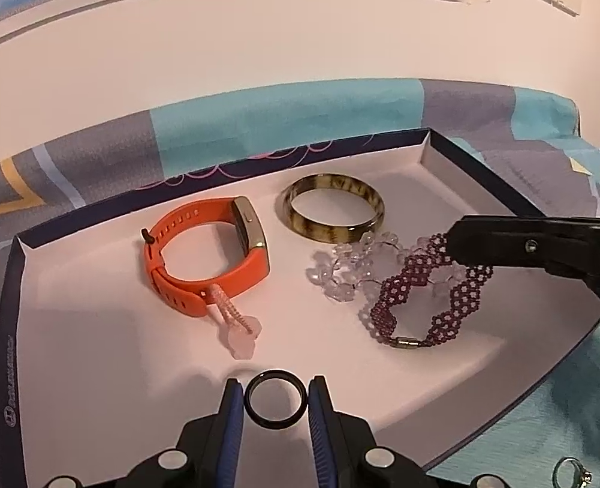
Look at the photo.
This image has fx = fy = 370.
**Question:** point column 165, row 168 or point column 233, row 275 nearer to camera
Tell me briefly.
**Answer:** Point column 233, row 275 is nearer.

**Question:** Ranking point column 517, row 197 and point column 449, row 329 by distance from the camera, which comes out farther? Tell me briefly.
**Answer:** It would be point column 517, row 197.

**Question:** What depth does the camera see point column 38, row 398 at? In meters, please. Tell me briefly.
**Answer:** Close to 0.120 meters.

**Question:** Tell me the distance from the viewpoint to point column 279, row 205. In meters, please. Tell me briefly.
**Answer:** Somewhere near 0.226 meters.

